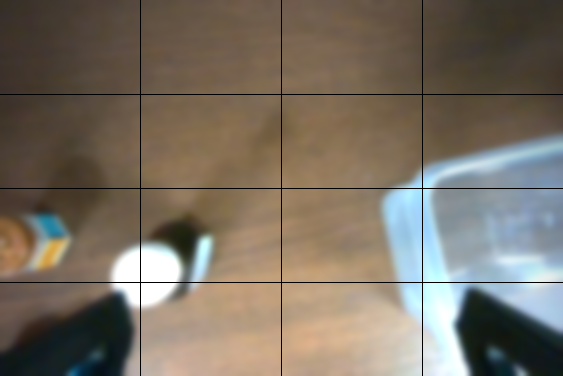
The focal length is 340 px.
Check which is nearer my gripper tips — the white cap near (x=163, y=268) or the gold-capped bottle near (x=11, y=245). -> The white cap.
